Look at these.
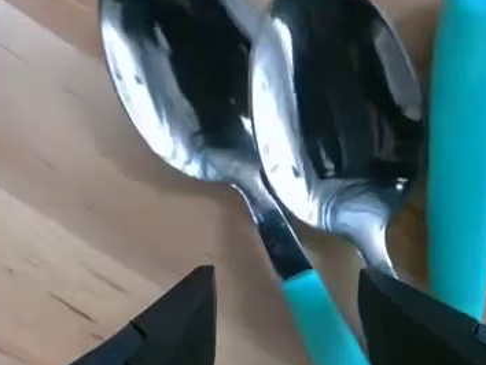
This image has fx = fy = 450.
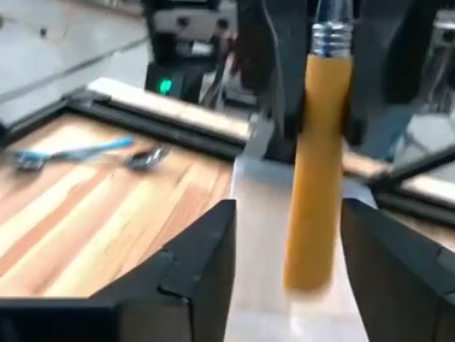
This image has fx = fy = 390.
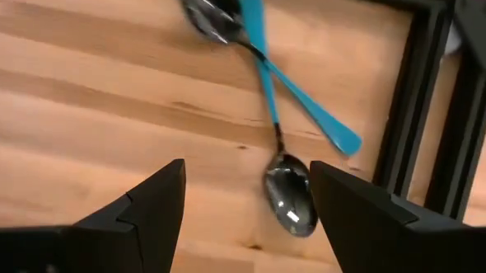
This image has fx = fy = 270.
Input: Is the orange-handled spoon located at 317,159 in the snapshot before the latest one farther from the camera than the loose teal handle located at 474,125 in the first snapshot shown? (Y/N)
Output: Y
